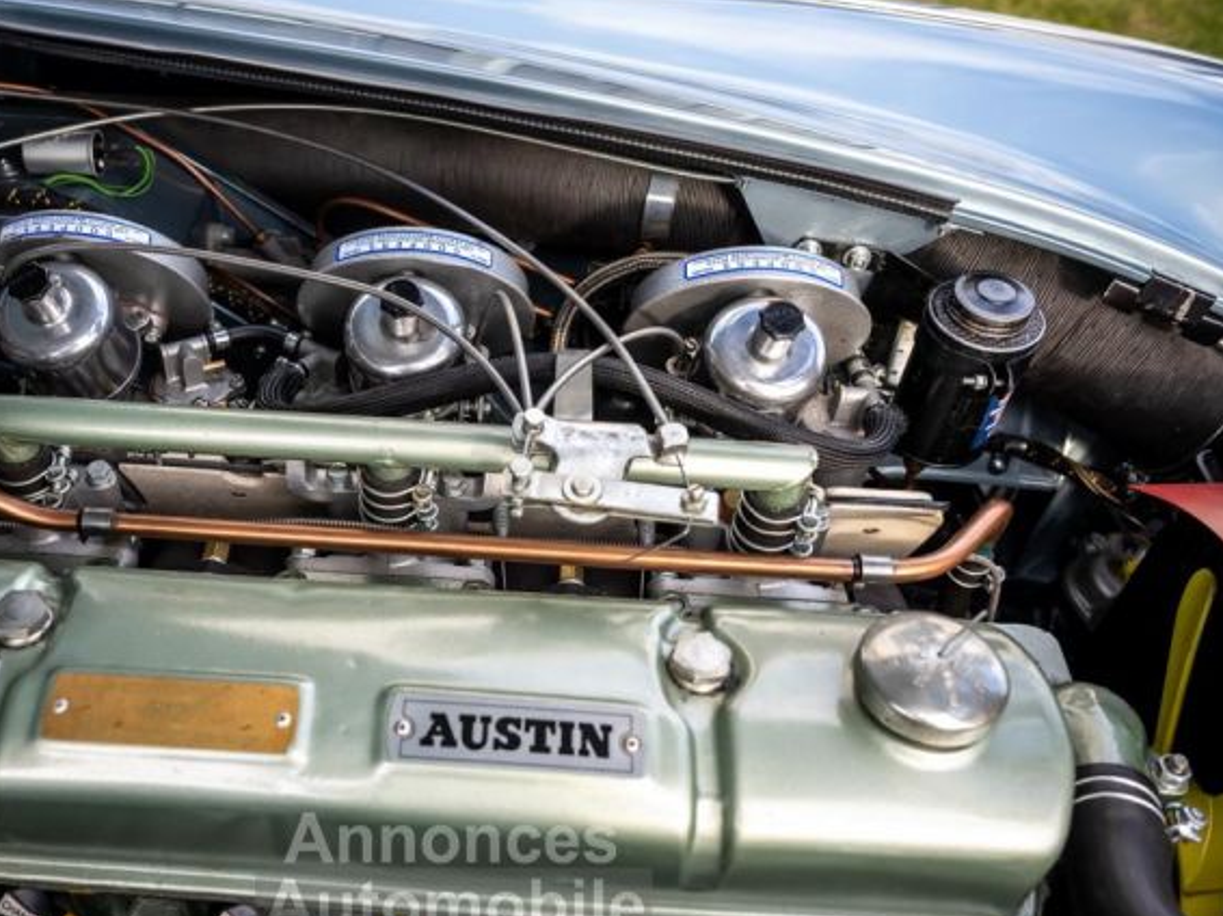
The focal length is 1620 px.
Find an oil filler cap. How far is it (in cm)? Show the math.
Pixel: (930, 679)
Edge pixels: (858, 647), (1001, 711)
Span in the image = √((1001 - 858)² + (711 - 647)²) = 157 px
True span ≈ 6.9 cm
Depth = focal length · true span / span in the image = 1620 · 6.9 / 157 = 71.2 cm
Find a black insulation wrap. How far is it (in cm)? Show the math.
Pixel: (623, 383)
Edge pixels: (294, 405), (899, 435)
Span in the image = √((899 - 294)² + (435 - 405)²) = 606 px
True span ≈ 31.4 cm
Depth = focal length · true span / span in the image = 1620 · 31.4 / 606 = 83.9 cm
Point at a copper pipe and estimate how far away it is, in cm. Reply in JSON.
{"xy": [519, 547], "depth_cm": 79.8}
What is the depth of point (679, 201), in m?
0.98
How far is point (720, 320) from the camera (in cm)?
87.4
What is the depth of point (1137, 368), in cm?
92.3
